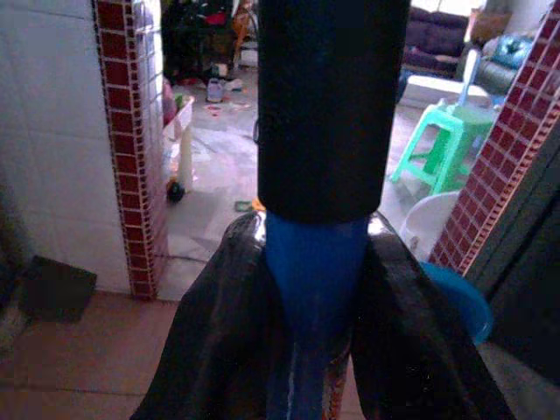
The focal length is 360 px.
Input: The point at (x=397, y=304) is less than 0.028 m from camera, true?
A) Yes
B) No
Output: B
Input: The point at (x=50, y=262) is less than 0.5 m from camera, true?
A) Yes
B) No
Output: B
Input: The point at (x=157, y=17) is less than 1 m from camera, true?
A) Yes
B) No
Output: A
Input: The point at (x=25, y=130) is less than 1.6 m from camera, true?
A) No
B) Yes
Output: B
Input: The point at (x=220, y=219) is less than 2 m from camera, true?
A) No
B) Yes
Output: B
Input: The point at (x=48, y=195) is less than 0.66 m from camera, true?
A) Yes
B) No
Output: B
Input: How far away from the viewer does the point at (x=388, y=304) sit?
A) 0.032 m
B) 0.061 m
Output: B
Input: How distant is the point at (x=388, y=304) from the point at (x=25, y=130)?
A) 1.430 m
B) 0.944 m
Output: B
